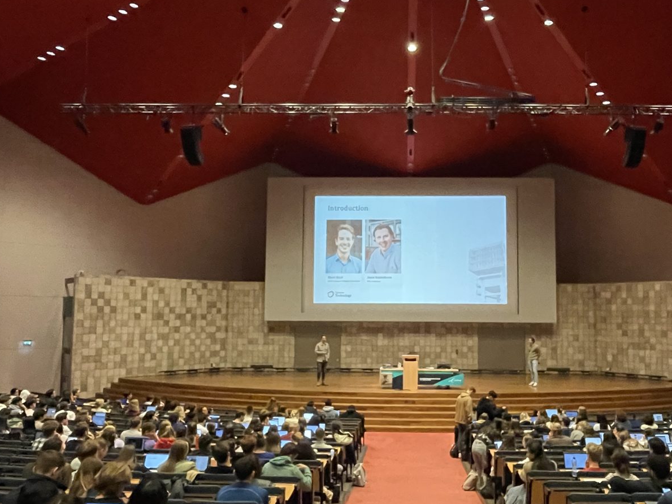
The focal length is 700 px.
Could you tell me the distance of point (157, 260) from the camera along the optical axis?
21.0 m

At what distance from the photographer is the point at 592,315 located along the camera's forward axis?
2081 centimetres

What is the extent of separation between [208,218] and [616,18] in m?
13.9

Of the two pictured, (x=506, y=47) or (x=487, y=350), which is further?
(x=487, y=350)

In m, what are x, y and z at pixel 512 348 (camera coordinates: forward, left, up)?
(20.91, -5.39, -2.94)

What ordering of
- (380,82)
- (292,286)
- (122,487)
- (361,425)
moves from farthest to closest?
1. (292,286)
2. (380,82)
3. (361,425)
4. (122,487)

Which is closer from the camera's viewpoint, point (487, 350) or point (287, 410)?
point (287, 410)

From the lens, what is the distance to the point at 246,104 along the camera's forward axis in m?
13.5

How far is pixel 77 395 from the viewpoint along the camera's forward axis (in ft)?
52.0

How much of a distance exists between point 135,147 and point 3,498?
45.3 ft

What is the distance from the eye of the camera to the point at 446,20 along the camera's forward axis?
1409 cm

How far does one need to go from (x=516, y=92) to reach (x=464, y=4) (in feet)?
6.31

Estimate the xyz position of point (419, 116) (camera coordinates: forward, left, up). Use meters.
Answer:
(18.58, -2.26, 3.57)

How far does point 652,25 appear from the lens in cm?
1225

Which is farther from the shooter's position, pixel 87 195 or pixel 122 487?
pixel 87 195

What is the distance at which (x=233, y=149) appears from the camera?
20.2 metres

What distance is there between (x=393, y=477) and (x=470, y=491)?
1.35 metres

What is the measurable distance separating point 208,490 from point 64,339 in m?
13.6

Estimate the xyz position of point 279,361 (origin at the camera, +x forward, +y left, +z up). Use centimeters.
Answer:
(2187, 168, -339)

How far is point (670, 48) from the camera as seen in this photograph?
12667mm

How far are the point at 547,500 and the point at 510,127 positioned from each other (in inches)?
606

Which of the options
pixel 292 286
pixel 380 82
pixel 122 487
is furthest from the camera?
pixel 292 286

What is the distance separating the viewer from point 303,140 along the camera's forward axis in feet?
70.1
